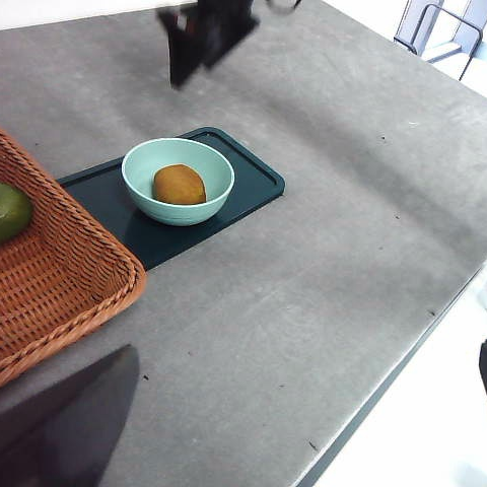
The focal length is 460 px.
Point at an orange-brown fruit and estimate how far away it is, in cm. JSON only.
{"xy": [180, 186], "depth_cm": 51.6}
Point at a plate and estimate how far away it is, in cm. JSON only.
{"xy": [252, 184], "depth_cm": 62.1}
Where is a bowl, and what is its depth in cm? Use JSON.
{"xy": [197, 215], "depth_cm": 50.4}
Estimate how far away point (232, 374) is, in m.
0.430
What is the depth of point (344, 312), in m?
0.511
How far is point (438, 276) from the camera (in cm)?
58.9
